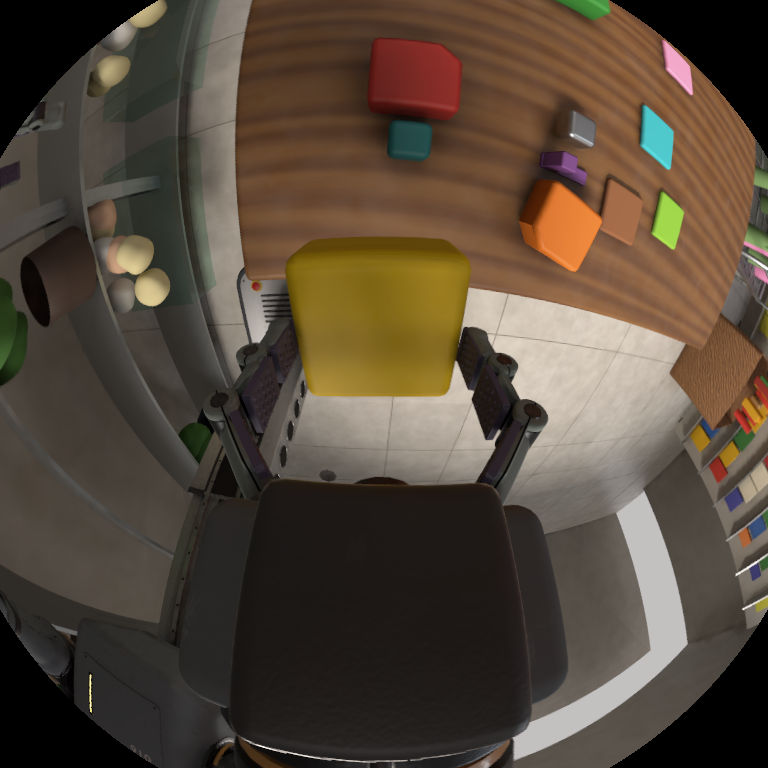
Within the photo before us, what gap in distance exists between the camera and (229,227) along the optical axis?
2.958ft

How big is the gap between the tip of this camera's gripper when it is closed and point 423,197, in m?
0.234

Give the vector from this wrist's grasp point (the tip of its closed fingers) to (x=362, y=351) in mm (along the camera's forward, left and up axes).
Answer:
(2, 8, -3)

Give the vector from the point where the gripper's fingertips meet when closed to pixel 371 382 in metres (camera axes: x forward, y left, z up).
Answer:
(0.016, 0.004, -0.019)

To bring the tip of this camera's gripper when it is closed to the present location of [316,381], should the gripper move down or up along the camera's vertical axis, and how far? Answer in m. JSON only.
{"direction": "down", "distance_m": 0.018}

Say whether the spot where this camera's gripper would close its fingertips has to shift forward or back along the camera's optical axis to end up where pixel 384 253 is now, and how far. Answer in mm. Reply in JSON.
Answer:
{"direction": "back", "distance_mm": 29}

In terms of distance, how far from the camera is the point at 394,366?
0.147 m

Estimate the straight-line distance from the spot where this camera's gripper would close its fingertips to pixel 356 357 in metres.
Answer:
0.014

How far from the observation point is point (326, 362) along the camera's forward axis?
14.5 cm

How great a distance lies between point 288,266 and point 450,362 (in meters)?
0.098

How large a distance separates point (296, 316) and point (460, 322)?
8.3 centimetres

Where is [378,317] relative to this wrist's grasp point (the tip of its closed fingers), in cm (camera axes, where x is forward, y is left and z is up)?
(-1.2, 0.0, 1.2)

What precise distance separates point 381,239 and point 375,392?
88mm

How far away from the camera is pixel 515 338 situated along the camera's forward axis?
129.9cm

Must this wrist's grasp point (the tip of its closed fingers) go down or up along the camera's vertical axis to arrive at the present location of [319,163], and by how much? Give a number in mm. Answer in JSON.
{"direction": "up", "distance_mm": 230}

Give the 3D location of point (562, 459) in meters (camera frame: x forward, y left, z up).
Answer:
(2.166, -1.756, -0.743)

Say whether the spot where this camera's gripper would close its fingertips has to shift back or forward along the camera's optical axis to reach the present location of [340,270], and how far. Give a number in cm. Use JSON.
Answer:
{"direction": "back", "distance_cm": 2.8}

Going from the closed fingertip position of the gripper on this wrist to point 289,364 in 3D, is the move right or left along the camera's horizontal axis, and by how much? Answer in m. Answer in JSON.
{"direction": "left", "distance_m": 0.046}

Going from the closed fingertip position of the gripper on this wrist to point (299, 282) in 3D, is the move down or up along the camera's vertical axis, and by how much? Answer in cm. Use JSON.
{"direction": "up", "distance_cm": 2.7}

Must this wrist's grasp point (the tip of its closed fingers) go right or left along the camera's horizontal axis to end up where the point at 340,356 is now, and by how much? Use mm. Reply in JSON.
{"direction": "left", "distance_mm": 20}
